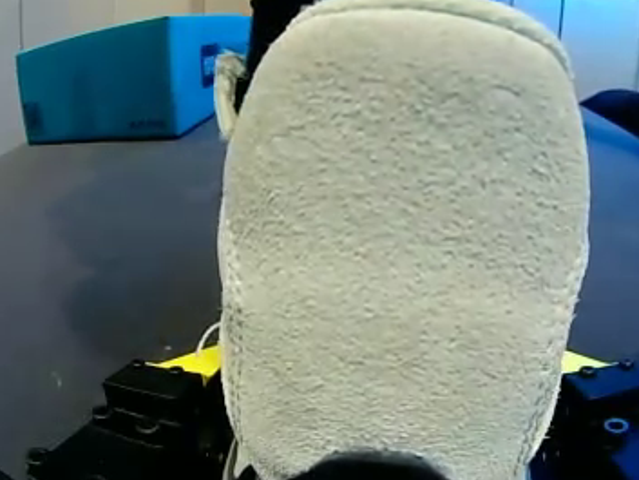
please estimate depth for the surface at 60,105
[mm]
413 millimetres
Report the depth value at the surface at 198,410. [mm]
72 millimetres
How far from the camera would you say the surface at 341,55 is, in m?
0.050 metres
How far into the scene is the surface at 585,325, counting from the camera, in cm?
14.5 centimetres
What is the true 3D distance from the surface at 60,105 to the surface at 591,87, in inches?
90.7 inches
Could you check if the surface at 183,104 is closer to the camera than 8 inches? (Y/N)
N
